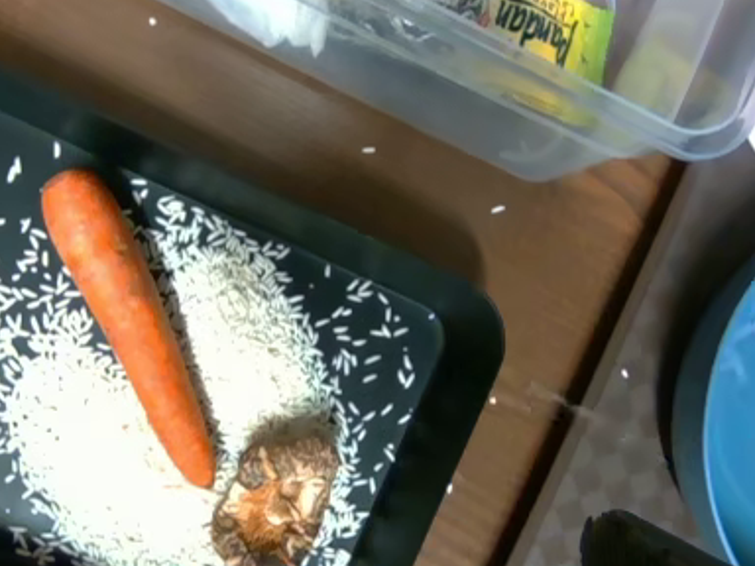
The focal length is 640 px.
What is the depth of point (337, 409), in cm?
27.6
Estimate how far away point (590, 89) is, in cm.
18.7
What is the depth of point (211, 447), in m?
0.262
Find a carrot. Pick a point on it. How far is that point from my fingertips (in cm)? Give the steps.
Where the fingertips would meet: at (277, 547), depth ≈ 9.5 cm
Carrot: at (85, 221), depth ≈ 24.0 cm
Ahead = object depth - fingertip depth = 24.0 - 9.5 = 14.5 cm
Right of the fingertips ≈ -7.4 cm
Down from the fingertips ≈ -7.2 cm
Total distance = √(ahead² + right² + down²) = √(14.5² + (-7.4)² + (-7.2)²) = 17.8 cm
